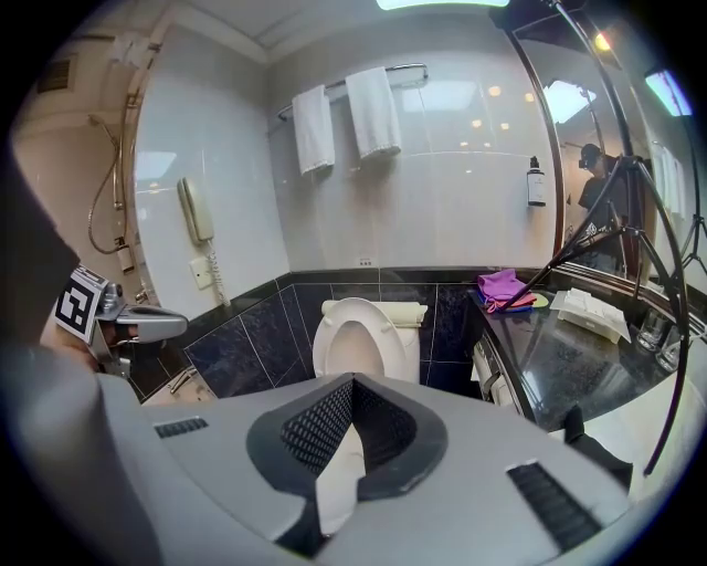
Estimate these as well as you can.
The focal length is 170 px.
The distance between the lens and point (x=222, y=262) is 49.8 cm.
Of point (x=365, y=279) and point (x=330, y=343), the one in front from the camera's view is point (x=330, y=343).
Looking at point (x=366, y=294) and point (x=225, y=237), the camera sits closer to point (x=225, y=237).
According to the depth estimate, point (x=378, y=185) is 54.6 cm from the camera.
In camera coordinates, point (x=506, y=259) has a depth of 48.0 cm.
